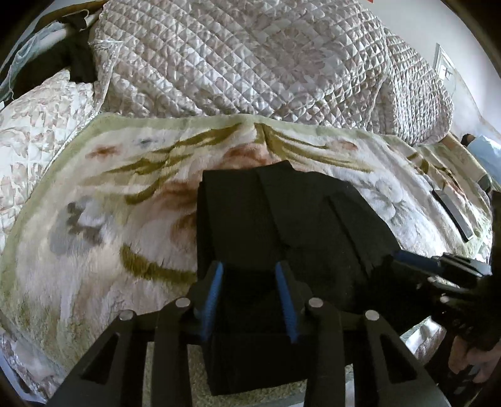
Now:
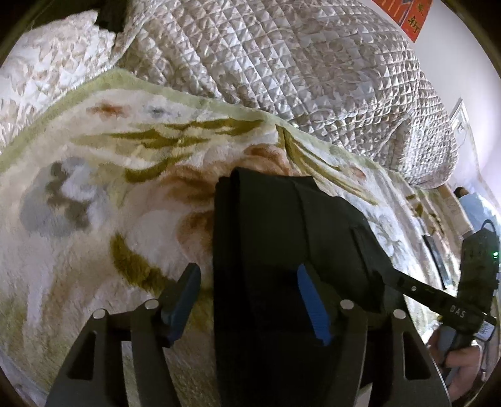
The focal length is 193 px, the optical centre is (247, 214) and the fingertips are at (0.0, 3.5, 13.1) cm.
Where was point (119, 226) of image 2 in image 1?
[126, 238]
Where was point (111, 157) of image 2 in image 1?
[113, 189]
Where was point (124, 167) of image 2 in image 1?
[123, 194]
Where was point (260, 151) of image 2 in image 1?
[237, 151]
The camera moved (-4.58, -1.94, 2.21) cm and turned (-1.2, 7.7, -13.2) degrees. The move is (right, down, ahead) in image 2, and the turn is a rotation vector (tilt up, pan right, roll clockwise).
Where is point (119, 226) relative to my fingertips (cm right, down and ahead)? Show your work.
Match in image 1: (126, 238)
Lens distortion: too large to triangulate
Estimated depth ~ 12.2 cm
Right of the camera ~ -9.6 cm
Down from the camera ~ 0.9 cm
Offset = (right, down, depth) - fingertips = (-9.6, 0.9, 12.2) - (0.0, 3.5, 13.1) = (-9.6, -2.6, -0.9) cm
Would closing now pinch that exact spot? no
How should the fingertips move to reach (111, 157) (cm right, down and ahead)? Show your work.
Match in image 1: (113, 189)
Lens distortion: too large to triangulate
Estimated depth ~ 15.1 cm
Right of the camera ~ -13.5 cm
Down from the camera ~ -5.7 cm
Offset = (right, down, depth) - fingertips = (-13.5, -5.7, 15.1) - (0.0, 3.5, 13.1) = (-13.5, -9.2, 2.0) cm
Would closing now pinch that exact spot? no
